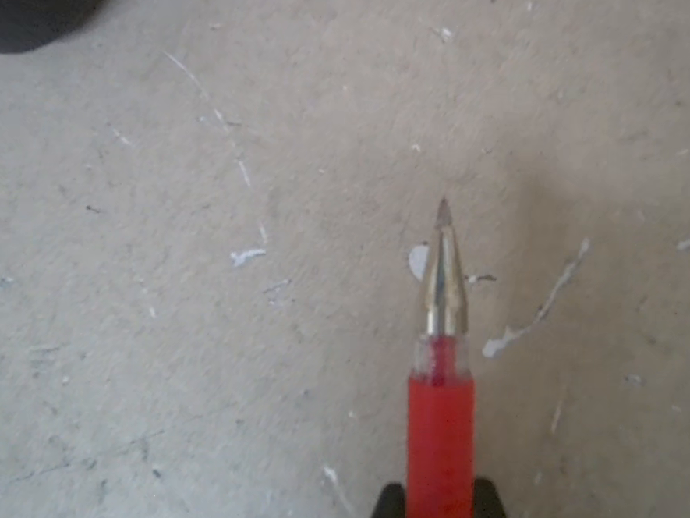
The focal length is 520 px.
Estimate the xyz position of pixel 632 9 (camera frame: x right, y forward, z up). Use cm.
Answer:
(6.1, 10.1, 5.0)

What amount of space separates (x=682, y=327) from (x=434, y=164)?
0.058 meters

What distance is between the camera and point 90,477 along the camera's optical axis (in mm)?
122

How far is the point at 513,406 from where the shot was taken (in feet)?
0.338

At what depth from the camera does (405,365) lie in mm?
108

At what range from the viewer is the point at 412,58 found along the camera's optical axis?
11.1 cm

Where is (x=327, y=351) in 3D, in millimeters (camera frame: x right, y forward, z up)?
(-3, 112, -17)

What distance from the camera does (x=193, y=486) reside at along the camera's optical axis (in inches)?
4.59

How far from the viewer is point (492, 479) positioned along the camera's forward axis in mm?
103

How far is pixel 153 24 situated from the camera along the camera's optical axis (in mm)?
124

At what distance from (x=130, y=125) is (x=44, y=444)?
65mm

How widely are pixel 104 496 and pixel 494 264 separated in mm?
91

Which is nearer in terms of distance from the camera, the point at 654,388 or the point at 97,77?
the point at 654,388

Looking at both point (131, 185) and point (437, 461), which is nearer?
point (437, 461)

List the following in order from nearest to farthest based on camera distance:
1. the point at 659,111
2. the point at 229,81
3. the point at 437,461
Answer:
the point at 437,461
the point at 659,111
the point at 229,81

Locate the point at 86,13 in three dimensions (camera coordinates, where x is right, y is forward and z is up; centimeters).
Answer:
(-5.7, 12.7, 5.3)

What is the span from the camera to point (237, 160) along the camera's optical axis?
0.118 metres

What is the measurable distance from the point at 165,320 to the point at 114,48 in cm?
5.8

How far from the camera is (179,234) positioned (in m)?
0.120

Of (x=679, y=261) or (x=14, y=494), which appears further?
(x=14, y=494)

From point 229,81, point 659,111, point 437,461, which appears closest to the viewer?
point 437,461

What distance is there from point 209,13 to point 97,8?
1.04 inches
